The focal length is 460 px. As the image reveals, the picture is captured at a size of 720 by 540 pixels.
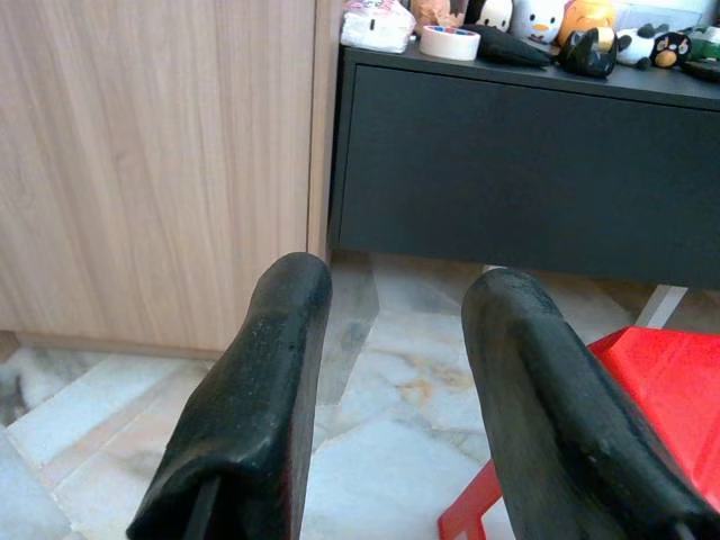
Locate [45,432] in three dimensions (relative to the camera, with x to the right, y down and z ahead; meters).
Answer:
(-0.509, 0.267, 0.726)

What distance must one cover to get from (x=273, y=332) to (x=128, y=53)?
56.9 cm

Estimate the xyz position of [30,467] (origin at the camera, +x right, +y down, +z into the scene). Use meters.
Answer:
(-0.497, 0.302, 0.680)

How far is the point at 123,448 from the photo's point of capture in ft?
2.363

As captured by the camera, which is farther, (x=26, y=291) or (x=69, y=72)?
(x=26, y=291)

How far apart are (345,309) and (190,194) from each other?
20.27 inches

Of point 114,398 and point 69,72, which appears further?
point 114,398

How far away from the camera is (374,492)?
714mm

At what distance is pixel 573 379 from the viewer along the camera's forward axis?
0.063 m

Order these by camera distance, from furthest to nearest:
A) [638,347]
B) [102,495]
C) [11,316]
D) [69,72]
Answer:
[11,316], [102,495], [69,72], [638,347]

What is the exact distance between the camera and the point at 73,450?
708mm

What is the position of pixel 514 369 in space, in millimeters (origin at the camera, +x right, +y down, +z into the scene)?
(24, 17, 74)

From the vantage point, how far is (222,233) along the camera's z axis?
0.654m

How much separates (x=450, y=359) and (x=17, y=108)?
823mm

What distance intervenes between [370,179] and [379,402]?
40.7 centimetres

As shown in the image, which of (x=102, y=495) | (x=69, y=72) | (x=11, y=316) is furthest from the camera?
(x=11, y=316)

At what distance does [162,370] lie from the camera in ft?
2.788

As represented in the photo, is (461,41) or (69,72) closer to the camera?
(69,72)

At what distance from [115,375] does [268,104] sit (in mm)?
589

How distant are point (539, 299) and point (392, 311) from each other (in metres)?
0.993

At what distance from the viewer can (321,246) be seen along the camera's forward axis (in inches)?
28.50

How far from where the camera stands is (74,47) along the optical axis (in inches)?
20.25

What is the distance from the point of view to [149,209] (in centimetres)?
63.4
